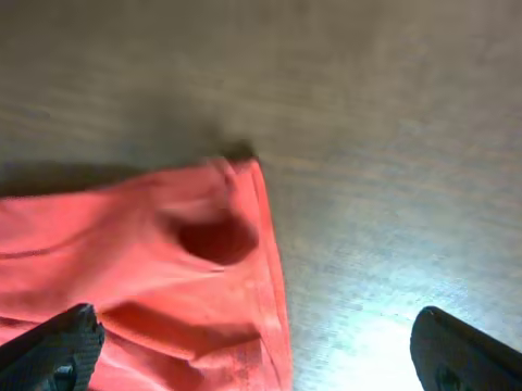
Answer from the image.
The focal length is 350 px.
The forward offset of the fabric at (151, 248) from the gripper's fingertips along the tool axis is 0.076 meters.
To bring the tool in line with the fabric at (151, 248), nudge it left.
